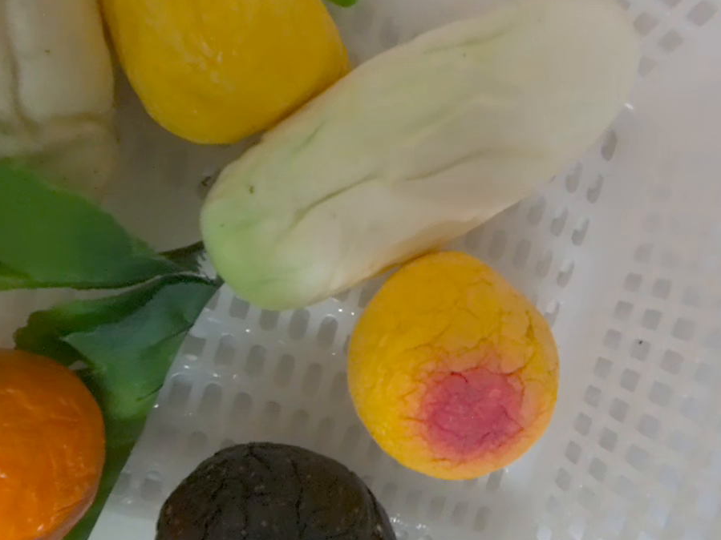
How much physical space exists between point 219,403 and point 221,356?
15 mm

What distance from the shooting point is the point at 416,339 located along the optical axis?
13.7 cm

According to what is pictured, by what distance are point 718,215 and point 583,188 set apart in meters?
0.05

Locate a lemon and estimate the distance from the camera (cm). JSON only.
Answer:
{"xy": [218, 17], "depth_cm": 14.1}

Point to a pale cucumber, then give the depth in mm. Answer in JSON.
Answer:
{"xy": [415, 149], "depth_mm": 145}

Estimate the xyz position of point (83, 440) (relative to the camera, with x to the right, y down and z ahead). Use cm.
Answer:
(-7.3, 4.5, 16.5)

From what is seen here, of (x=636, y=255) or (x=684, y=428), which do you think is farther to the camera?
(x=636, y=255)

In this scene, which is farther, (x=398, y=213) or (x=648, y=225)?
(x=648, y=225)

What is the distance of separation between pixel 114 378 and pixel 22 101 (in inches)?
2.88

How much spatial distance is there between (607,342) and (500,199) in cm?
7.4

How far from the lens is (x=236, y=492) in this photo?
0.490 ft

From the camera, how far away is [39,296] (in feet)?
0.63

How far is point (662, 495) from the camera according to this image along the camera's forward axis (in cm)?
14.1

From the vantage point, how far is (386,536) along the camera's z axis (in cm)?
16.1

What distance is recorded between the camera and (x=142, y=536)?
19.7 centimetres

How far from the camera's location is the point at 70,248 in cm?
14.0

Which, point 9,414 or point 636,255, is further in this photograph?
point 636,255

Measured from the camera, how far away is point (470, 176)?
0.483ft

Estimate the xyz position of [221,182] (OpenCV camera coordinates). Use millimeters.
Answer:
(-34, -21, 157)

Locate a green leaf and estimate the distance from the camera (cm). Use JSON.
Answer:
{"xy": [14, 225], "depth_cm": 13.3}
